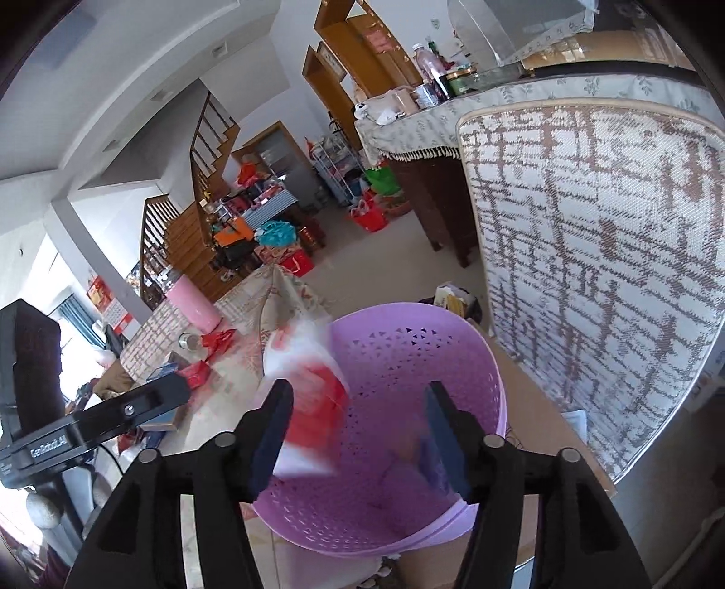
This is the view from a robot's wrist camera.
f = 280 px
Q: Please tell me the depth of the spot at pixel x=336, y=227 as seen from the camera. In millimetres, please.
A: 3483 mm
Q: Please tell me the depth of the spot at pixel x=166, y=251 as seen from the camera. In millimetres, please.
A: 3786 mm
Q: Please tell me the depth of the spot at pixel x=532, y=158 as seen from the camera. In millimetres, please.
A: 234 mm
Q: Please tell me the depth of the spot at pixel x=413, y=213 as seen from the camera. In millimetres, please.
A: 2503 mm
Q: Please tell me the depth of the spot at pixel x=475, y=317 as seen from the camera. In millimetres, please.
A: 839 mm
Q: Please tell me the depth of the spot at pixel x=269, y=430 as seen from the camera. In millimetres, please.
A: 84 mm
